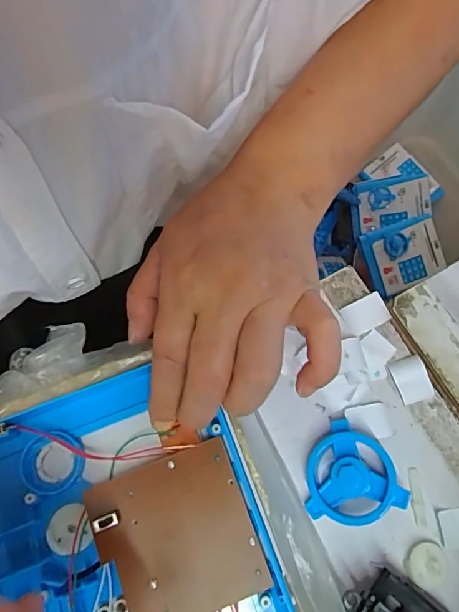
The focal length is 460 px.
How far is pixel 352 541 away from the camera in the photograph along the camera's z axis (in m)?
0.263

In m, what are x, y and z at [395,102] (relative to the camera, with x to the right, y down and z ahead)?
(0.089, -0.110, 0.248)

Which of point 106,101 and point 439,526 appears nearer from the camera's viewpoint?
point 106,101

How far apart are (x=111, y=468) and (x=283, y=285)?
134 millimetres

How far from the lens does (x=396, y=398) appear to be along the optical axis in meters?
0.284

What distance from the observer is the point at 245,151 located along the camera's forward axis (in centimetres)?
25.1

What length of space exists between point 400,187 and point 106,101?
0.902 m

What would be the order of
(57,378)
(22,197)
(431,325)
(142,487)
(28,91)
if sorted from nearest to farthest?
1. (28,91)
2. (22,197)
3. (142,487)
4. (57,378)
5. (431,325)

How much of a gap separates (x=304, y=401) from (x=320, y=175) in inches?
5.30

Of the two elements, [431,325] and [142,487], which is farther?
[431,325]

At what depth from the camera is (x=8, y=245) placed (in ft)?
0.710

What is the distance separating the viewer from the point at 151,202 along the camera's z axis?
0.269 metres

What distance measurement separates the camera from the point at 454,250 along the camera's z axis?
3.638 feet

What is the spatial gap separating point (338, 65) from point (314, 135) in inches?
1.51

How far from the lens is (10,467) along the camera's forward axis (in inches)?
9.56

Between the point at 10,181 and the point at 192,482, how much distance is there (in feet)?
0.548

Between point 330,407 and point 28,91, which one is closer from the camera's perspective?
point 28,91

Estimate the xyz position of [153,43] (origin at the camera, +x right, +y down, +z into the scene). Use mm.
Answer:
(-31, -106, 187)

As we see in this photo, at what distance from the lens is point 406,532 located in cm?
26.3

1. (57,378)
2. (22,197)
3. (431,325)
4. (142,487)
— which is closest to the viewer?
(22,197)

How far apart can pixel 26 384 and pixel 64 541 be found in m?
0.084

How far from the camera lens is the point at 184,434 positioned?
24.7 cm

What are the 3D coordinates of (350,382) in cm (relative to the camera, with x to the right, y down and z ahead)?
(7.5, 4.7, 28.5)
